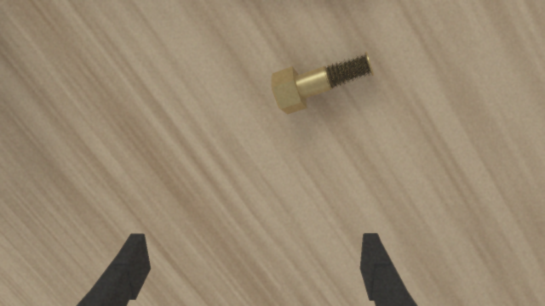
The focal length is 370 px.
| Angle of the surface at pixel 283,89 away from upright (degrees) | 89° |
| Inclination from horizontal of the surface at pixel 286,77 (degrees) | 59° |
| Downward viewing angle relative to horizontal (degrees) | 67° |
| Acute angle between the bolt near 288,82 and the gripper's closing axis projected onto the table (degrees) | 20° |
